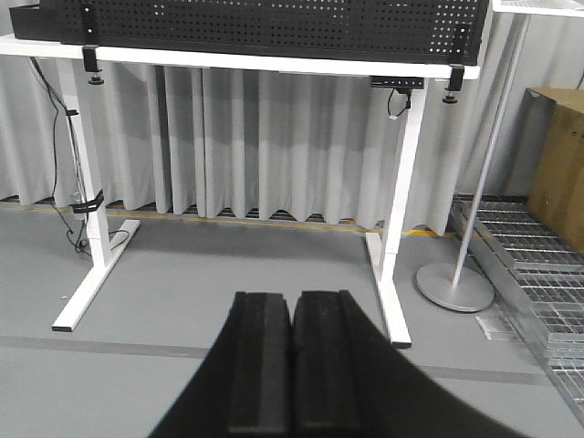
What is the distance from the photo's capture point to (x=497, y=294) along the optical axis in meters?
1.66

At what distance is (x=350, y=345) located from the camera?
94 millimetres

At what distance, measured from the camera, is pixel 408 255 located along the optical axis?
1940 millimetres

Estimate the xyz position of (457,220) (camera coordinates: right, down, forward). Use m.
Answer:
(0.746, 0.072, 2.045)

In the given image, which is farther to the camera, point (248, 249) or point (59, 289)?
point (248, 249)

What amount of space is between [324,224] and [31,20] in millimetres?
1373

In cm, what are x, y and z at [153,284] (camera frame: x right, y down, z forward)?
(-50.5, 29.2, 165.7)

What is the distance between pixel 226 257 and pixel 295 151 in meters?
0.54

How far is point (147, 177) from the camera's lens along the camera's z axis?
6.763ft

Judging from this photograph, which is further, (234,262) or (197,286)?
(234,262)

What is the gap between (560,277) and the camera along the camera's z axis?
155.8cm

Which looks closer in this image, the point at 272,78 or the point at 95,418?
the point at 95,418

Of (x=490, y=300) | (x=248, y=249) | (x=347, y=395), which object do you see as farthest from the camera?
(x=248, y=249)

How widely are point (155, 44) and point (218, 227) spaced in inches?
42.75

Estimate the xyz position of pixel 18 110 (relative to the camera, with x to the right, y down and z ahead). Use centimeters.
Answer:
(-115.1, -39.5, 192.0)

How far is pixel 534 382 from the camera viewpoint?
132.6cm

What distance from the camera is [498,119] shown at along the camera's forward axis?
1415mm

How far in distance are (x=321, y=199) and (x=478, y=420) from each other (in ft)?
6.59

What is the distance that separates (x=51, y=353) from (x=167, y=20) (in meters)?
1.00

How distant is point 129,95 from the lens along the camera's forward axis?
187.6 cm

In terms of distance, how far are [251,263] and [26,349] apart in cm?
80.0

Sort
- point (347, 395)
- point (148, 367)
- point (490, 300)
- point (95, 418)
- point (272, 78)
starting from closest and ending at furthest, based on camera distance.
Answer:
point (347, 395)
point (95, 418)
point (148, 367)
point (490, 300)
point (272, 78)

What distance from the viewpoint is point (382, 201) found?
6.735ft
